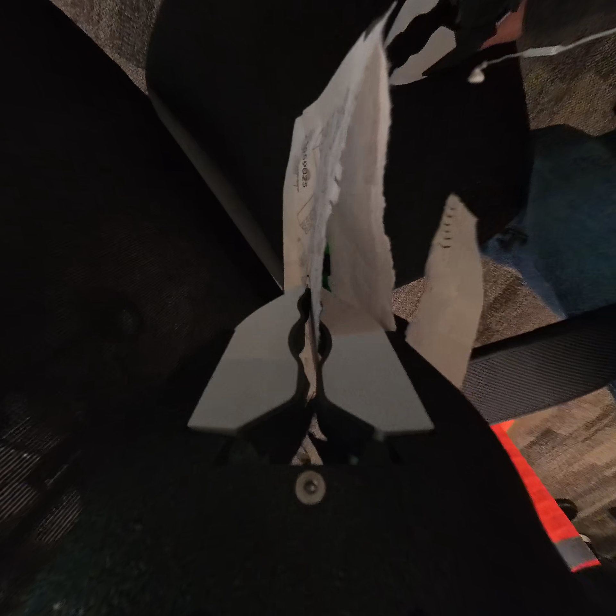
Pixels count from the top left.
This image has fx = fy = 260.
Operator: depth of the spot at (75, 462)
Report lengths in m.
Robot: 0.143
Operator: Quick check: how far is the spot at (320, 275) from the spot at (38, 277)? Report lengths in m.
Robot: 0.177
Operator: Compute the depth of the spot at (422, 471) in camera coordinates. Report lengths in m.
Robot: 0.056
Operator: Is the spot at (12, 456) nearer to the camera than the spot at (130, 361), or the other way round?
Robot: spot at (12, 456)
